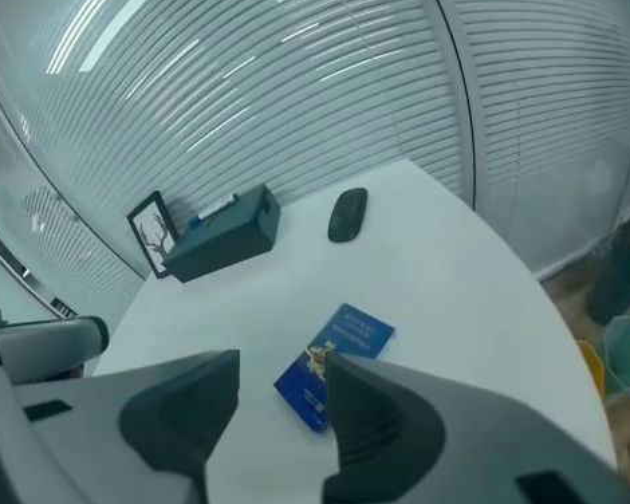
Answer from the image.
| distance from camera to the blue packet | 16.4 cm |
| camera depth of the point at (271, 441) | 13.0 cm |
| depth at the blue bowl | not in this picture |
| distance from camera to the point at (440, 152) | 39.2 cm |
